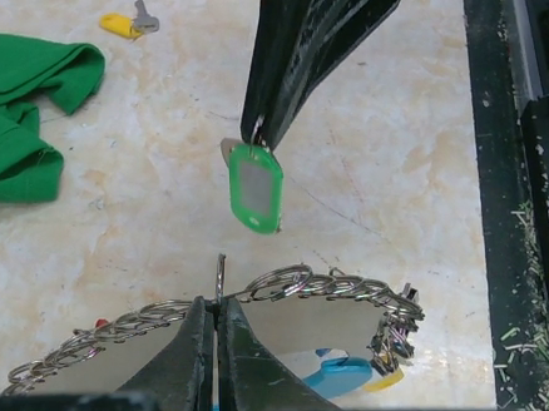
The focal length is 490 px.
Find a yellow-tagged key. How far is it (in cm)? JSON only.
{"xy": [115, 23], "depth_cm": 46.2}
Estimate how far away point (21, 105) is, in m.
0.397
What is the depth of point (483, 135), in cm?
38.0
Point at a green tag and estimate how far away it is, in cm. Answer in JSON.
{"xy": [255, 172], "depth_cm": 17.2}
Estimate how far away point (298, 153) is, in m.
0.366
